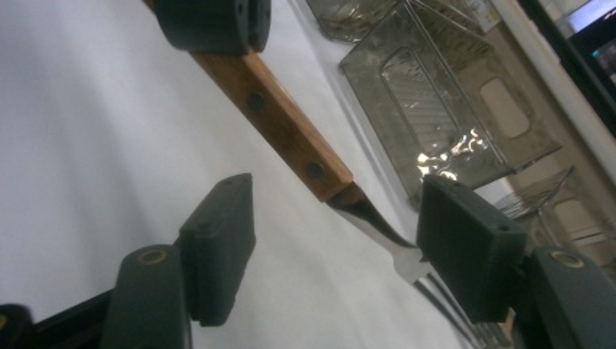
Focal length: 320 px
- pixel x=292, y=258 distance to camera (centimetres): 16.2
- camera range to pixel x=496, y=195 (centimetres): 38.3
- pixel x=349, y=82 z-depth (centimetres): 27.7
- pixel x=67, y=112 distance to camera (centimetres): 12.6
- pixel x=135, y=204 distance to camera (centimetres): 12.6
